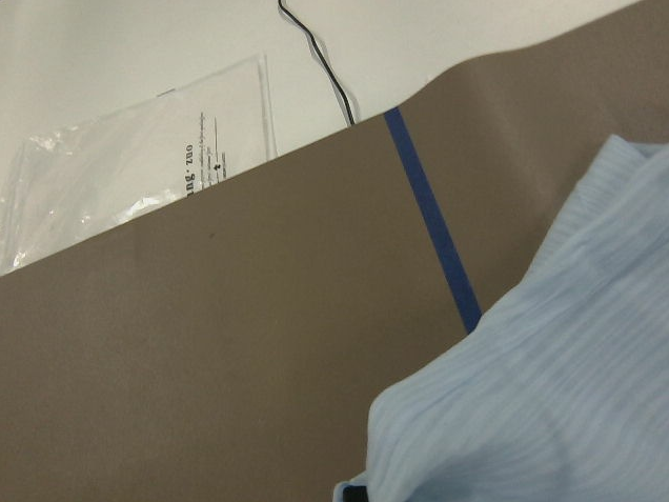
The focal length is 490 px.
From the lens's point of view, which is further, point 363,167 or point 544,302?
point 363,167

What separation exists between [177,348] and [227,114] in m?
0.308

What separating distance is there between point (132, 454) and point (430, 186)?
8.79 inches

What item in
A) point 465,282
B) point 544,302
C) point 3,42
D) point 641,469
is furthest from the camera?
point 3,42

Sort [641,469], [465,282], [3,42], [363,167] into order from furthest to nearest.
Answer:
[3,42] > [363,167] > [465,282] > [641,469]

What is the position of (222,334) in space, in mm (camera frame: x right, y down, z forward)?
(-65, 48, 283)

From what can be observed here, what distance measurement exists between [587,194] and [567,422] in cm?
11.0

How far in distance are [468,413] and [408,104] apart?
0.191 m

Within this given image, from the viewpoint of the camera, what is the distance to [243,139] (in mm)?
494

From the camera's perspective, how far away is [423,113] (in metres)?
0.301

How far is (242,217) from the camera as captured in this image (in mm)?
315

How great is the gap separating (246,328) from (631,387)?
19.1 cm

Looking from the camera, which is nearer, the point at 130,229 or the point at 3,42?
the point at 130,229

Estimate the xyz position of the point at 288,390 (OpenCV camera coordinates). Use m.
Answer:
(-0.024, 0.073, 0.255)

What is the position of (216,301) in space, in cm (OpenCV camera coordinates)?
(-7.1, 3.0, 29.5)

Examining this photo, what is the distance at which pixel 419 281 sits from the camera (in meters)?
0.256

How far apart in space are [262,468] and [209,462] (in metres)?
0.030

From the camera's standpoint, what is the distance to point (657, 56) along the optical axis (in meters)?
0.267

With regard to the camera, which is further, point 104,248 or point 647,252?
point 104,248

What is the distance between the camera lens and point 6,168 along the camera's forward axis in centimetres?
61.7

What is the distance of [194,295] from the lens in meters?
0.302

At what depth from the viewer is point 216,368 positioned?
0.275 meters

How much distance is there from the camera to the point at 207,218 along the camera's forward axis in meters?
0.325
